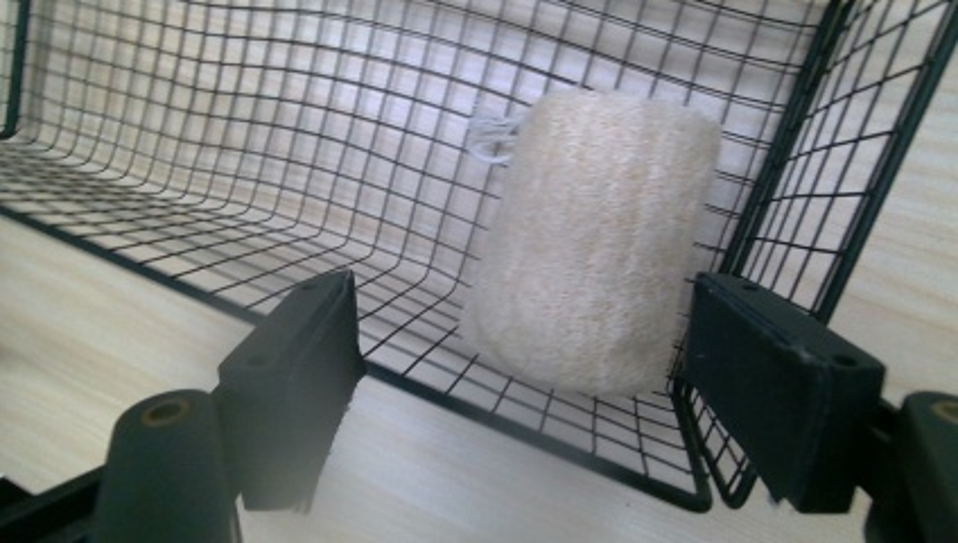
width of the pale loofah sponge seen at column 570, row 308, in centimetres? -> 5.3
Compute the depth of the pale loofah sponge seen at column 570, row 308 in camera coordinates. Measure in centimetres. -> 12.8
